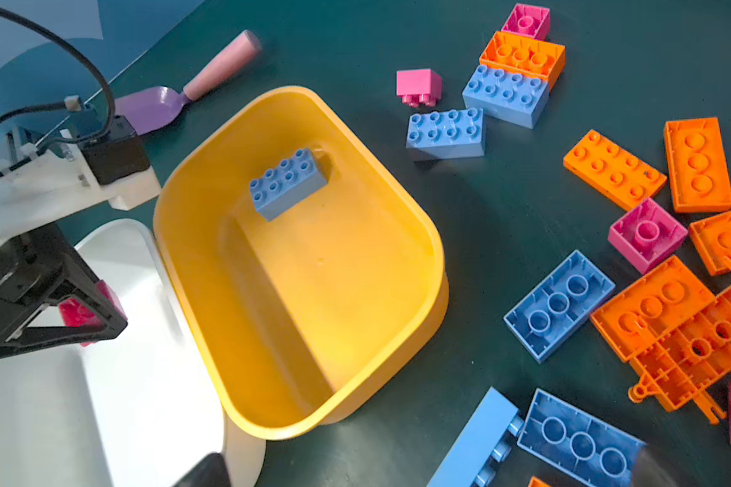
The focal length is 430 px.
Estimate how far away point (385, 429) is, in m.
0.286
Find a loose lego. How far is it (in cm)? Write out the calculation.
Position in the image: (665, 301)
Edge pixels: (606, 340), (695, 276)
Apparent size = √((695 - 606)² + (340 - 276)²) = 110 px
Actual size ≈ 6.4 cm
Distance = focal length × actual size / apparent size = 430 × 6.4 / 110 = 25.0 cm
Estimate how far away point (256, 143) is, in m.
0.381
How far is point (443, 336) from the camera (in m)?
0.300
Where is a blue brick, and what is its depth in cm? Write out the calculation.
Position in the image: (287, 183)
Edge pixels: (254, 205), (317, 164)
Apparent size = √((317 - 254)² + (205 - 164)²) = 75 px
Actual size ≈ 6.4 cm
Distance = focal length × actual size / apparent size = 430 × 6.4 / 75 = 36.7 cm
